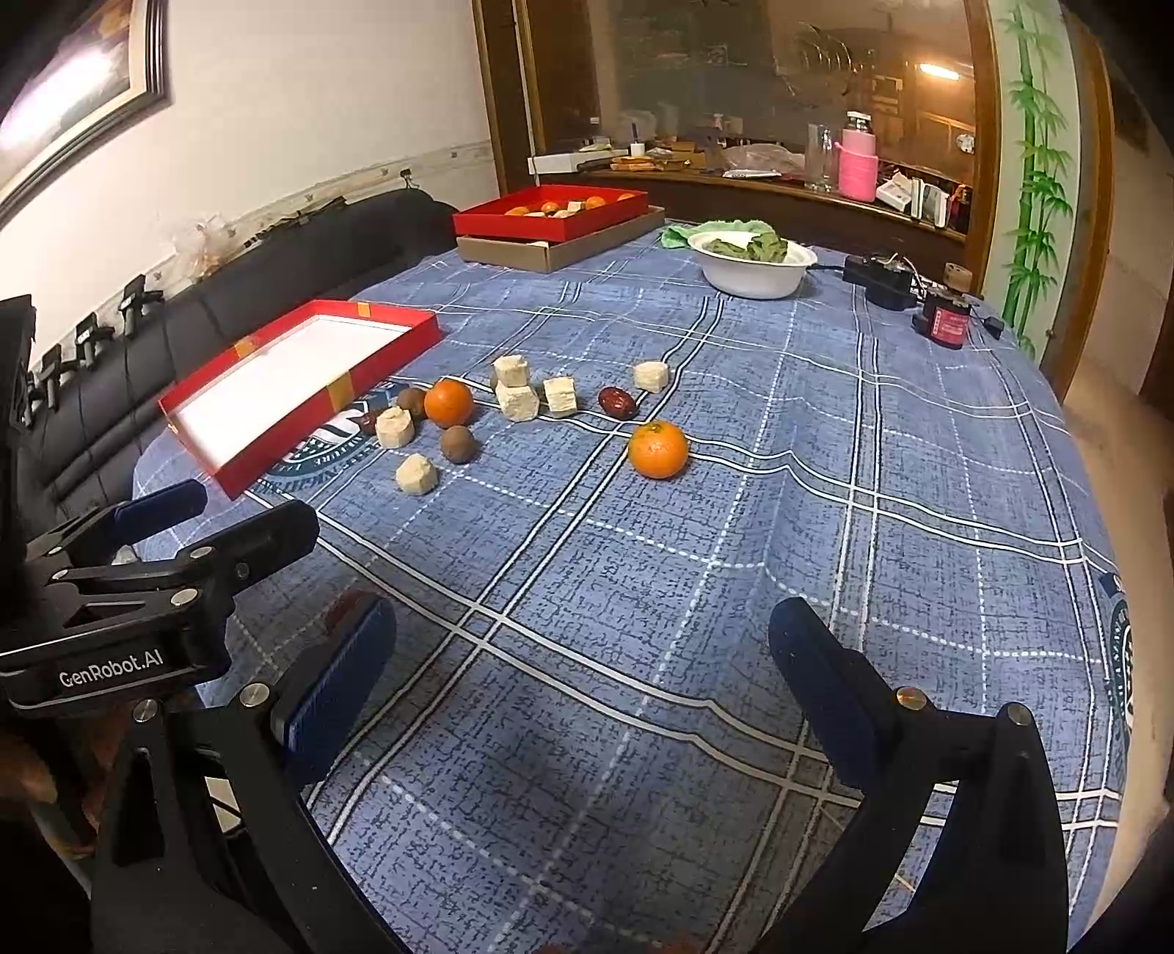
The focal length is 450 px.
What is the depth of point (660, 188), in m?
0.868
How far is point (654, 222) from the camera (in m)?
0.668
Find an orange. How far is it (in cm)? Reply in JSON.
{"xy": [658, 448], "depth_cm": 23.6}
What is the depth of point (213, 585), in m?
0.081
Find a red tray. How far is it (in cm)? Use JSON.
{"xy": [486, 220], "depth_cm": 58.9}
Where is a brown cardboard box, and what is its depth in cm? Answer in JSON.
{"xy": [532, 256], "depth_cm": 54.9}
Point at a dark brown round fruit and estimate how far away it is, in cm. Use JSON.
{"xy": [617, 402], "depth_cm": 28.7}
